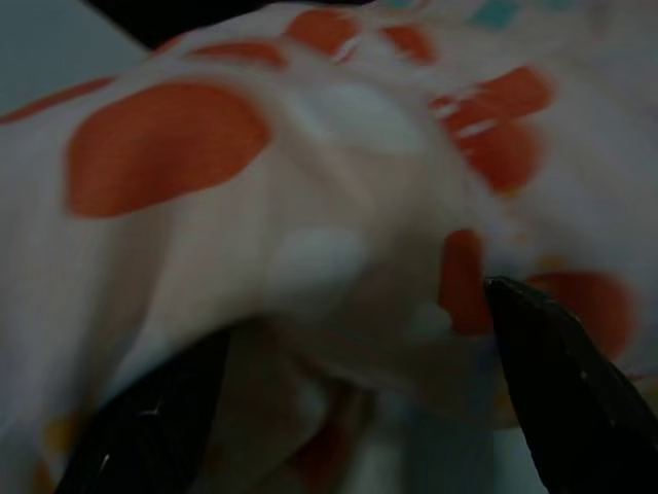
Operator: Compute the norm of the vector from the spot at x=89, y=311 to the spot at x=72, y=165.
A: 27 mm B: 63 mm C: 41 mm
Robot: A
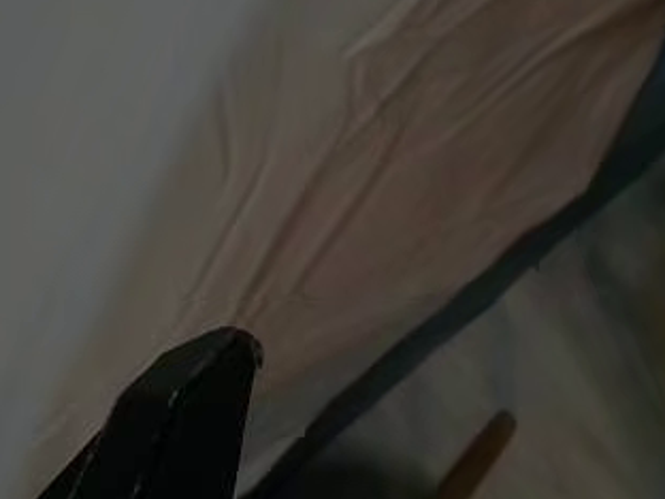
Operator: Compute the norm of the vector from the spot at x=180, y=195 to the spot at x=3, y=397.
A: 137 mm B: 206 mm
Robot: A
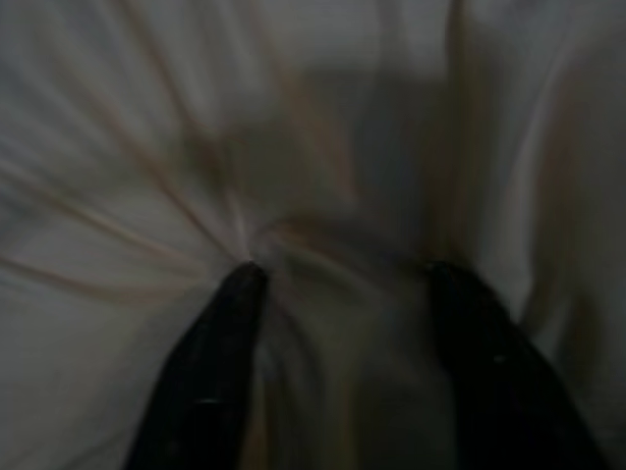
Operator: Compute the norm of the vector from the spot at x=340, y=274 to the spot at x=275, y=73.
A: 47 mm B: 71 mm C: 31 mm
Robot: A
